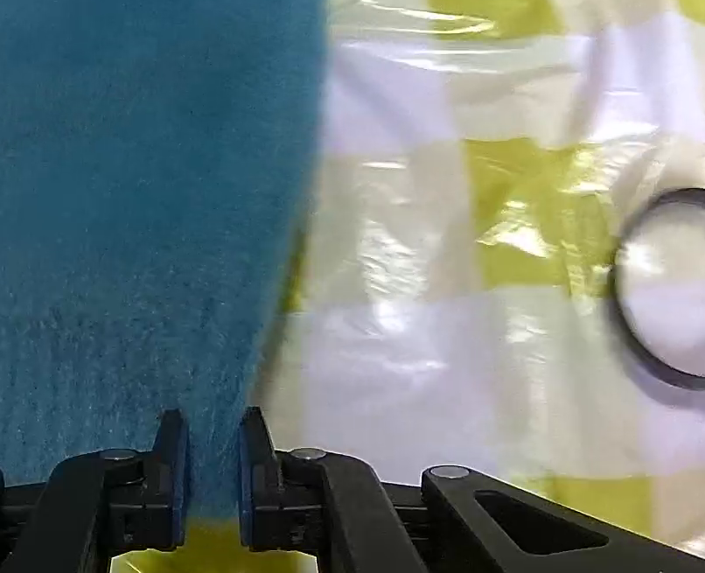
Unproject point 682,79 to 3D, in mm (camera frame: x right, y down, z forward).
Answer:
(133, -77, 224)

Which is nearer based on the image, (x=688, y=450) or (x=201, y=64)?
(x=688, y=450)

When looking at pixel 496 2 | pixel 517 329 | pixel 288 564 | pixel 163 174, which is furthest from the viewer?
pixel 496 2

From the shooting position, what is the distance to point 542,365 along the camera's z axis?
186 millimetres

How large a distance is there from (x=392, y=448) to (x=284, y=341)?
0.149ft

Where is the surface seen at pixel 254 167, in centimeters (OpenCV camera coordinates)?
(-3.2, -3.9, 21.0)

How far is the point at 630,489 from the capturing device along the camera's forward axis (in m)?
0.172

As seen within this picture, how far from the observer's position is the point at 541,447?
0.579ft

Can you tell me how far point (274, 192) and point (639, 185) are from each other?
0.411ft

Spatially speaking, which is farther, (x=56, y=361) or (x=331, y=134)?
(x=331, y=134)

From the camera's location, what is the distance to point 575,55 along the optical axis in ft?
0.772

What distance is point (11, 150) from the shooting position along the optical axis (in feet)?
0.731

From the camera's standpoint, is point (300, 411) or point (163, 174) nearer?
point (300, 411)

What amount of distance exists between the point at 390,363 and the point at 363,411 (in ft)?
0.053

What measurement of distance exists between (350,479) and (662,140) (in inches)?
7.28

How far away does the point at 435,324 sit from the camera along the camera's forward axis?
0.631 feet

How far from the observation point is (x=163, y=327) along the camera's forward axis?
7.39 inches

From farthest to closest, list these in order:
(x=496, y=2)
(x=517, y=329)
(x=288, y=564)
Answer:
(x=496, y=2) → (x=517, y=329) → (x=288, y=564)

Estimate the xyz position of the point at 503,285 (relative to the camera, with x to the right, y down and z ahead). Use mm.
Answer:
(46, 0, 196)

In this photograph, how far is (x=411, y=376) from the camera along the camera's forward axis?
0.187 meters

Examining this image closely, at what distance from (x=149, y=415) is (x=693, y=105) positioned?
8.62 inches

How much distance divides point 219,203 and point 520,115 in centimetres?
11.1

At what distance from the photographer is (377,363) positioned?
18.9 cm
